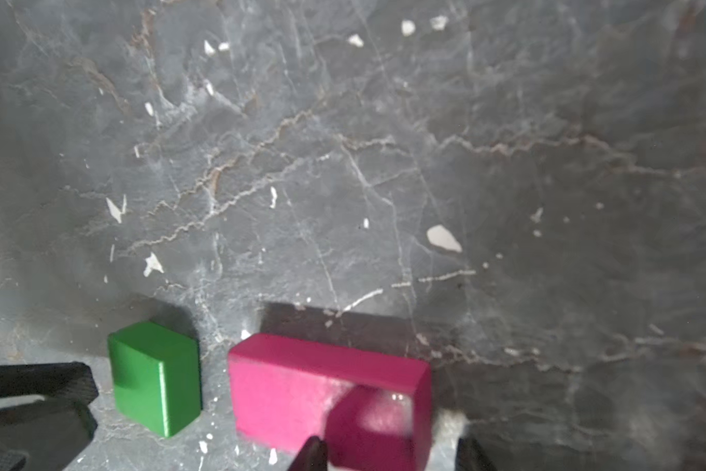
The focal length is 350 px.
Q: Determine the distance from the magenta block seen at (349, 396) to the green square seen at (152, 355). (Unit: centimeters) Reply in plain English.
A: 7.7 cm or so.
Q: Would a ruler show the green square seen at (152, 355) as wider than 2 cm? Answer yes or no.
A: Yes
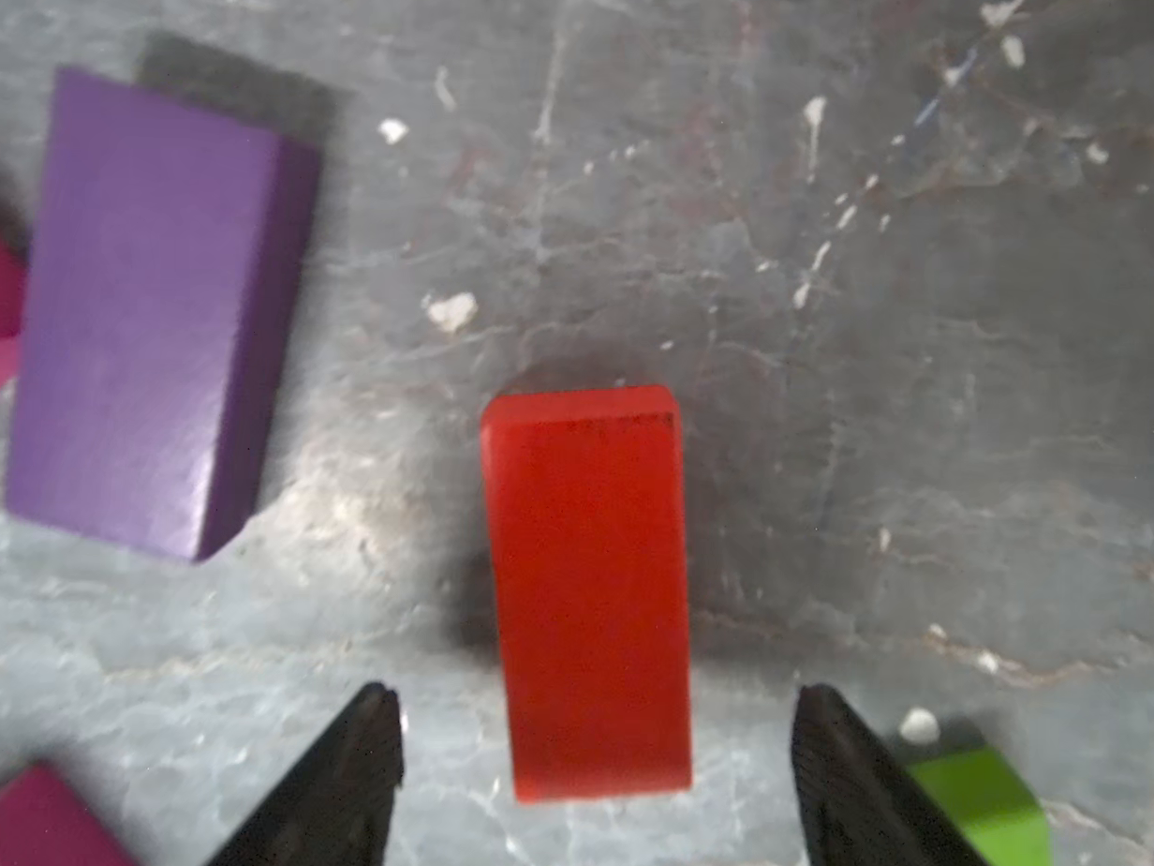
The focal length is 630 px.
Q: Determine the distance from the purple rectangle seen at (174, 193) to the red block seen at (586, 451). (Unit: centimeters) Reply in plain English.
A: 6.5 cm or so.
